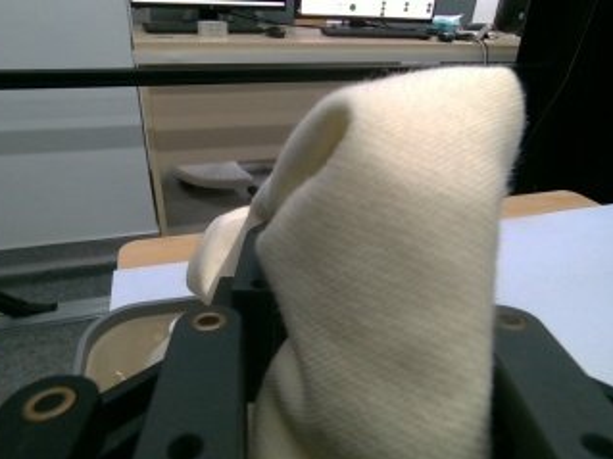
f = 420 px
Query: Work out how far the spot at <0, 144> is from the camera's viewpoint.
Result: ~1.244 meters
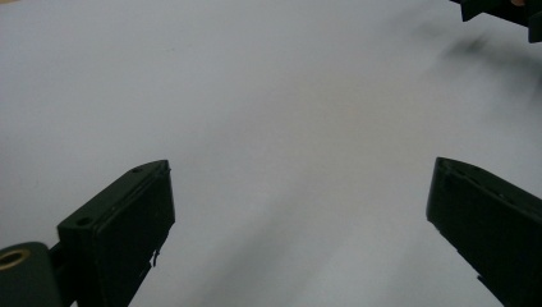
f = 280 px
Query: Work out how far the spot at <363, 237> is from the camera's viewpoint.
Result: ~0.168 meters
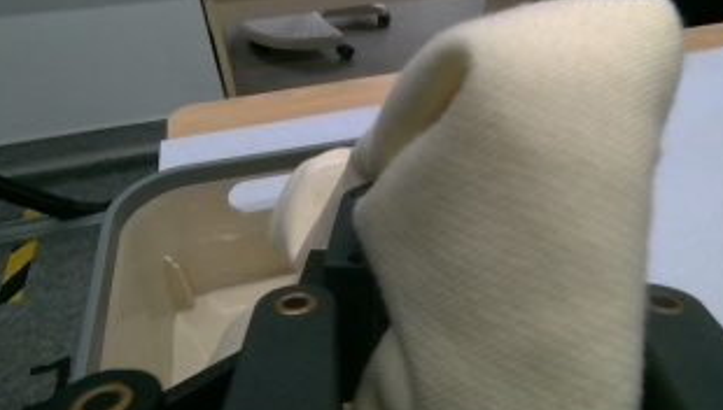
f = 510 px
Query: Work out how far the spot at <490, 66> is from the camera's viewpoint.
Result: ~0.060 meters
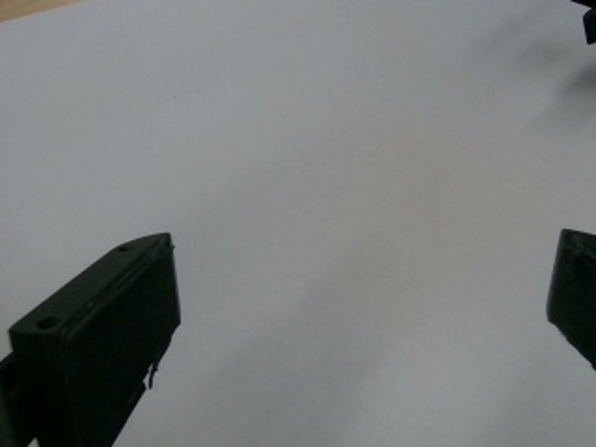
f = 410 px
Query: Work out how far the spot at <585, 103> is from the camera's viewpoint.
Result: ~0.307 meters
